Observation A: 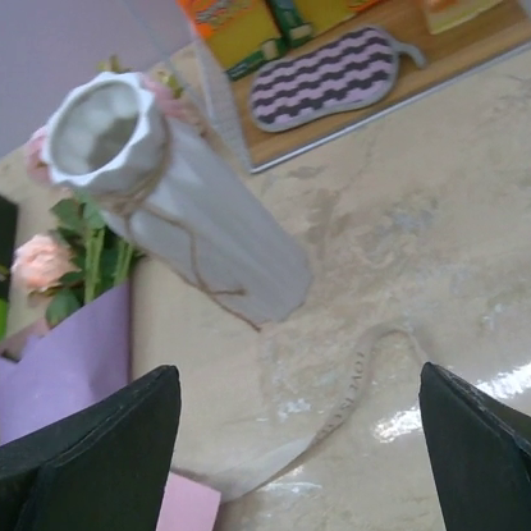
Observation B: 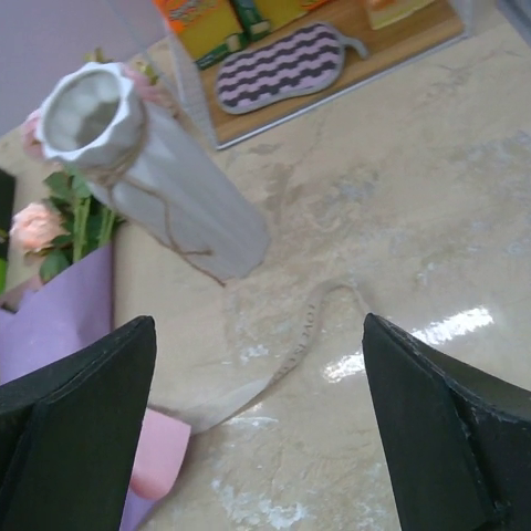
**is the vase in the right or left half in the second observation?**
left

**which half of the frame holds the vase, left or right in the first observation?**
left

